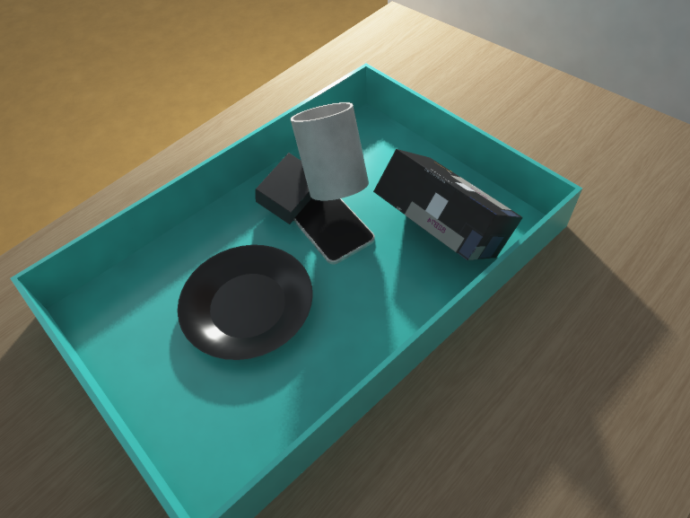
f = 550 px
distance from camera to the box at pixel [447, 206]?
Answer: 0.665 metres
How far does the camera sit from the plate at pixel [245, 302]?
Answer: 0.706 metres
How far would I have to move to get from the plate at pixel [245, 302] to the phone at pixel [334, 229] in a straight line?
Answer: 0.161 metres
Which of these two is further from the camera: the surface at [141, 447], the surface at [261, 34]?
Answer: the surface at [261, 34]
depth of the phone at pixel [334, 229]
Answer: 0.765 metres
